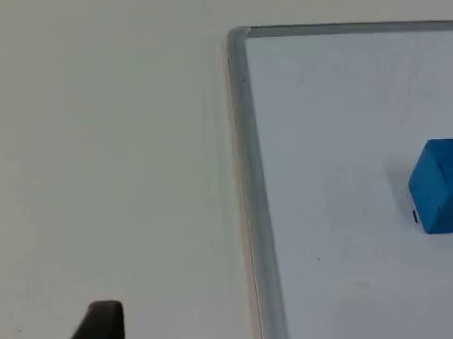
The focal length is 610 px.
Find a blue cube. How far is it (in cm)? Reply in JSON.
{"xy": [434, 185], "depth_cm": 43.1}
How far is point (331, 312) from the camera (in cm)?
41.4
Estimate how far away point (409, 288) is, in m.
0.423
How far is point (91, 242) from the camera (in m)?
0.458
